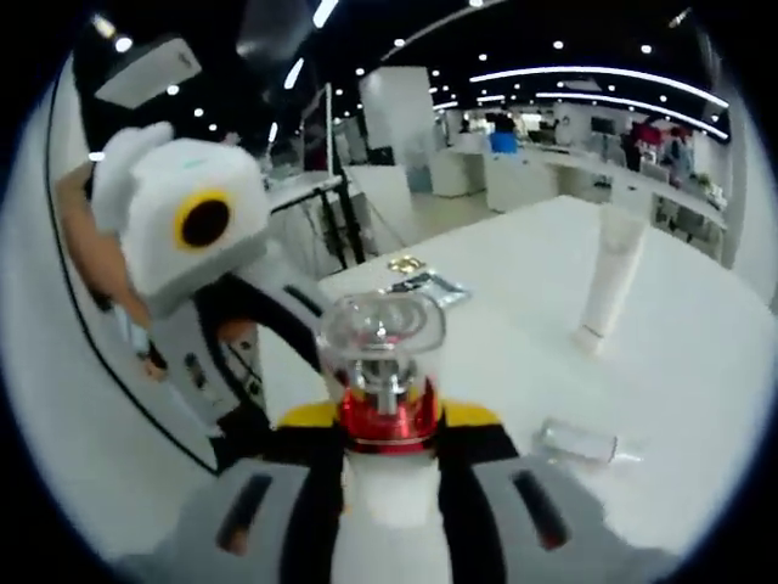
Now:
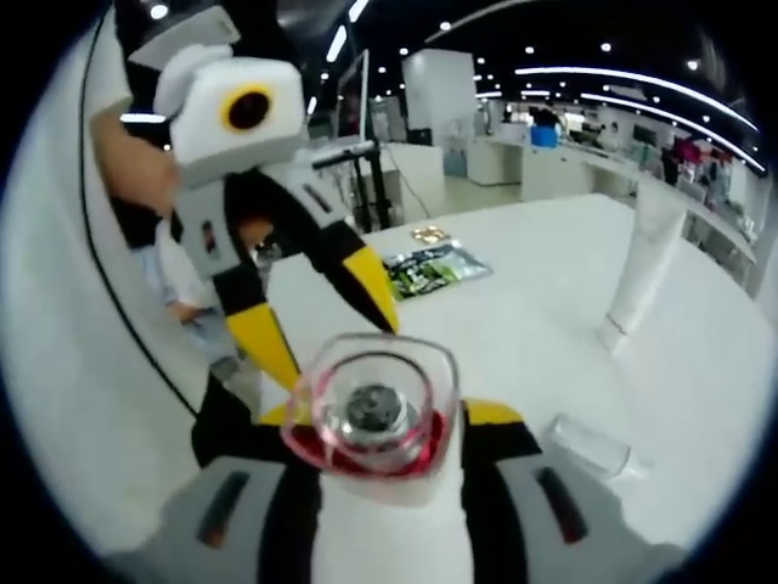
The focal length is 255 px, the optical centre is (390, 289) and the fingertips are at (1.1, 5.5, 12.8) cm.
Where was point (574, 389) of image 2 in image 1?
[558, 394]
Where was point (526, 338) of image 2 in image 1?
[510, 355]
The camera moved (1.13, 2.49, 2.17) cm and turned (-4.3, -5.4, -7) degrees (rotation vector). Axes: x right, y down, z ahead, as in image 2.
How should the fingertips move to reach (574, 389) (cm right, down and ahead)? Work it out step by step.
Same point in image 1: (558, 394)
Lens distortion: too large to triangulate
Depth: about 18.8 cm
Right of the camera: about 18.1 cm
Down from the camera: about 9.9 cm
Offset = (right, down, depth) - fingertips = (18.1, 9.9, 18.8) - (1.1, 5.5, 12.8) = (17.0, 4.4, 6.0) cm
If I closed now, would that point be between the fingertips? no
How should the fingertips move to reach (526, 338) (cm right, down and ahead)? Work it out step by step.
Same point in image 1: (510, 355)
Lens distortion: too large to triangulate
Depth: about 25.4 cm
Right of the camera: about 15.3 cm
Down from the camera: about 5.6 cm
Offset = (right, down, depth) - fingertips = (15.3, 5.6, 25.4) - (1.1, 5.5, 12.8) = (14.2, 0.1, 12.6) cm
If I closed now, would that point be between the fingertips? no
